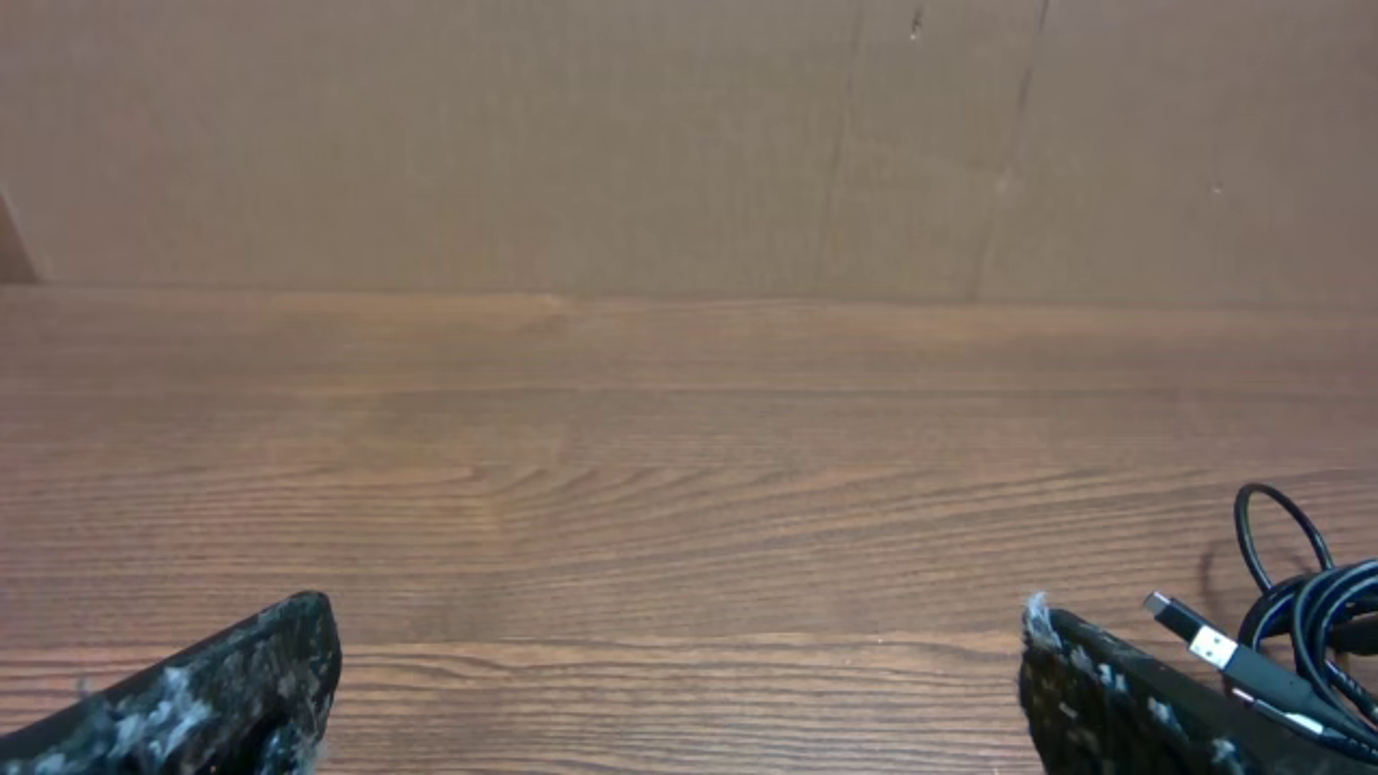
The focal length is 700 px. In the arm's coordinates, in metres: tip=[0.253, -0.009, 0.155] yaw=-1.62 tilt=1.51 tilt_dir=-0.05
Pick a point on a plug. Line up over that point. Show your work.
Plug: pixel (1213, 642)
Going straight down, the gripper lands: below the image
Offset right in the image ≈ 0.211 m
Offset up in the image ≈ 0.121 m
Image right, in the arm's axes = (cos(yaw), sin(yaw)) = (cos(-1.62), sin(-1.62)) = (-0.049, -0.999)
Image up, in the arm's axes = (-sin(yaw), cos(yaw)) = (0.999, -0.049)
Move = offset right * image right + offset up * image up = 0.211 * (-0.049, -0.999) + 0.121 * (0.999, -0.049) = (0.111, -0.217) m
Target = tip + move = (0.253, -0.009) + (0.111, -0.217) = (0.364, -0.226) m
Length of the move = sqrt(0.111^2 + (-0.217)^2) = 0.244 m
Lined up before the move (within 0.02 m)? 0.244 >= 0.02, so no
